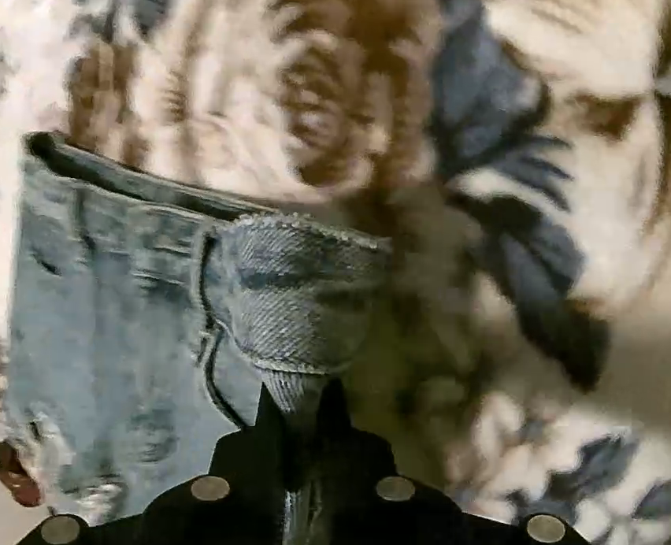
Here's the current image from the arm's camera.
distance camera the point at x=419, y=525
0.071 m.
What's the range from the camera to the point at x=150, y=66?
0.230 m or so.
Answer this for the image: the point at x=312, y=68 closer to the camera than the point at x=210, y=34? (yes/no)
yes
Nearer to camera: the point at x=156, y=98, or the point at x=415, y=400?
Going with the point at x=415, y=400.
Quick one: depth of the point at x=376, y=450?
That's 0.091 m.
